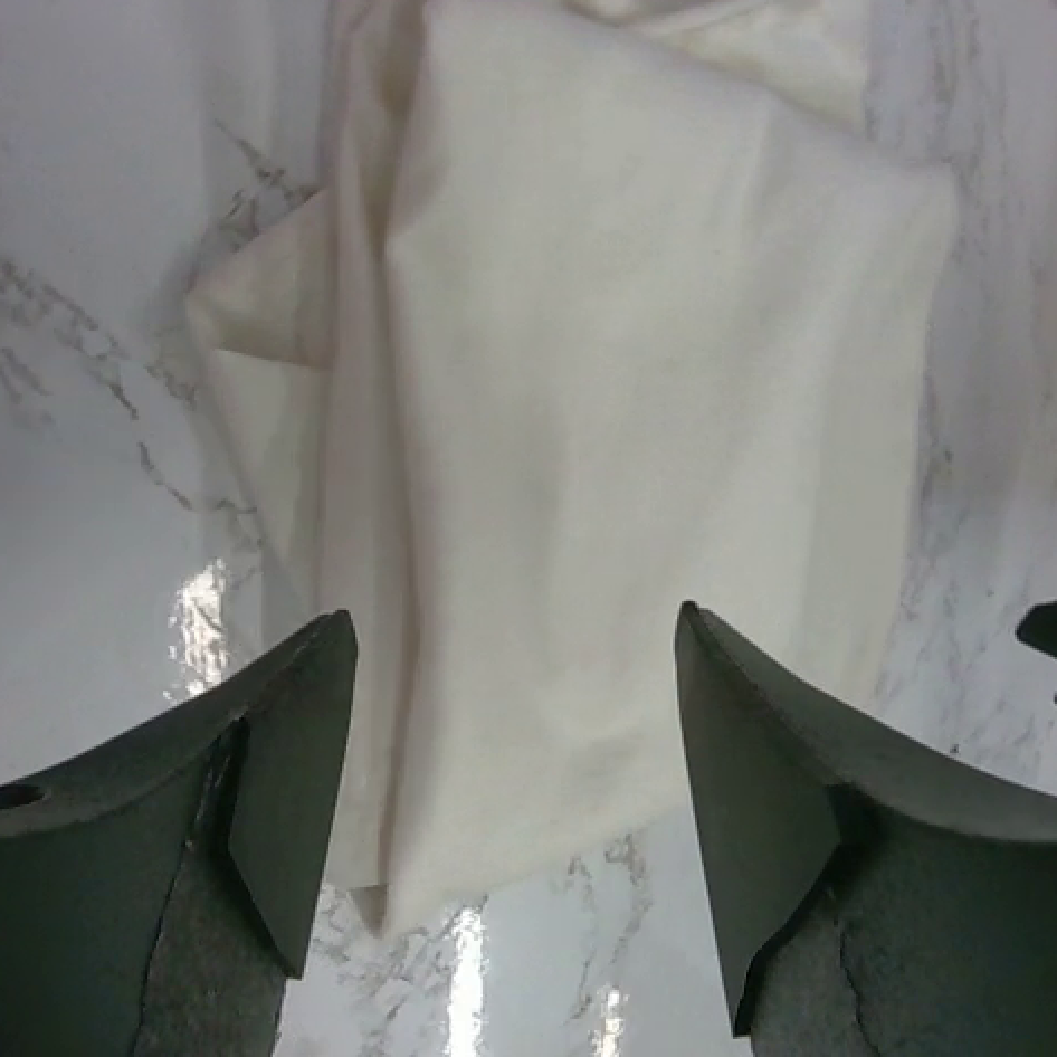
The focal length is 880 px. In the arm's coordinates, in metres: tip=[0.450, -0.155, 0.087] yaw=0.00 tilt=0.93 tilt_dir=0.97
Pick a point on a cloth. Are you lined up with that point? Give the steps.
Cloth: at (608, 269)
Spot straight below the gripper: (391, 589)
Error right in the picture ≈ 0.049 m
Error up in the picture ≈ 0.066 m
Picture right, in the arm's axes = (cos(yaw), sin(yaw)) = (cos(0.00), sin(0.00)) = (1.000, 0.000)
Picture up, in the arm's axes = (-sin(yaw), cos(yaw)) = (0.000, 1.000)
Move = error right · picture right + error up · picture up = 0.049 · (1.000, 0.000) + 0.066 · (0.000, 1.000) = (0.049, 0.066) m
Goal = tip + move = (0.450, -0.155) + (0.049, 0.066) = (0.499, -0.089) m
Distance to move = √(0.049² + 0.066²) = 0.082 m
Lined up (within 0.02 m)? 0.082 ≥ 0.02, so no
